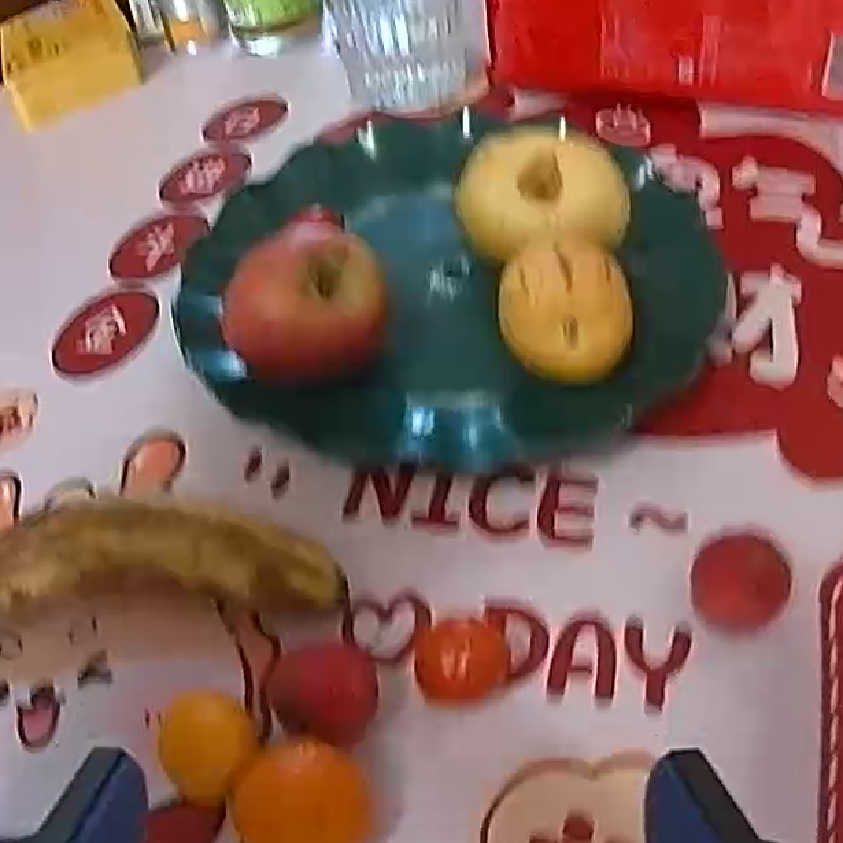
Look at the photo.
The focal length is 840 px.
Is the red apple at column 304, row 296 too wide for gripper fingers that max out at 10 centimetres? nope
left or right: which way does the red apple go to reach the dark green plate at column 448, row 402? right
